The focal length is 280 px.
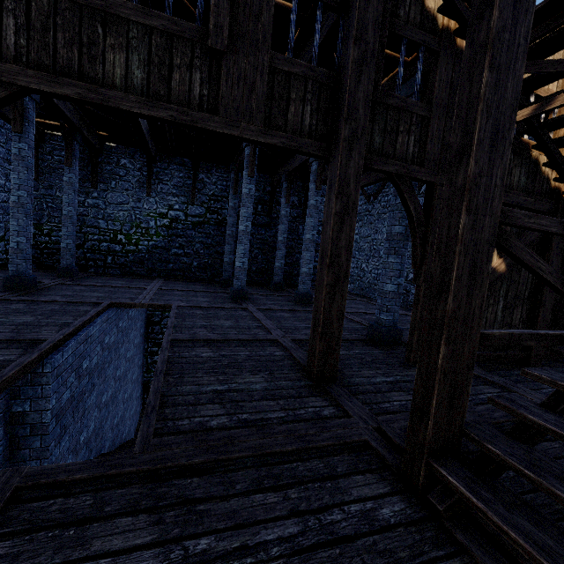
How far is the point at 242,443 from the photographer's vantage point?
2.42 metres

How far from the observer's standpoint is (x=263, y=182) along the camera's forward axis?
15.3 metres

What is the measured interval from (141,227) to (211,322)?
9.70 metres

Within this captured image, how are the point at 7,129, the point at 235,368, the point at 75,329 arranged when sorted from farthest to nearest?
the point at 7,129 → the point at 75,329 → the point at 235,368

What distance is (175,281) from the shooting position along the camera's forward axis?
13.0 meters

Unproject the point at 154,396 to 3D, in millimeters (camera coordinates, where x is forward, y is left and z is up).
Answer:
(3033, 1370, -1227)

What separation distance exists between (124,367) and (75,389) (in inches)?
187

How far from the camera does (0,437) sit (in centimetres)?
362

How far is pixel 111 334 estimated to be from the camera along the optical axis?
24.0 ft

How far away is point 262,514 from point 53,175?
15.8m

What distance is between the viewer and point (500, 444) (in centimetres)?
197

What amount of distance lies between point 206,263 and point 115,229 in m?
4.45

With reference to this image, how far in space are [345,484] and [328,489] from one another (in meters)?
0.16

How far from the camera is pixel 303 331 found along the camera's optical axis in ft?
21.2

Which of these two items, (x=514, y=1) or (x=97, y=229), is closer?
(x=514, y=1)

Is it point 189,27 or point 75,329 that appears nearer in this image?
point 189,27

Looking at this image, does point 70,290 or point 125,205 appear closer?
point 70,290

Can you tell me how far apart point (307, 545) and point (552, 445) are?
296cm

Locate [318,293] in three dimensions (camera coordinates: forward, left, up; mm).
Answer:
(3783, -491, -148)

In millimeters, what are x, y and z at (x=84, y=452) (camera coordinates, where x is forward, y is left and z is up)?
(5746, 4031, -3475)

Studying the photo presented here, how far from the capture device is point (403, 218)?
229 inches

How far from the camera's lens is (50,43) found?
2727 mm

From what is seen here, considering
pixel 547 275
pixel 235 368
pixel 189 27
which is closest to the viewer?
pixel 547 275
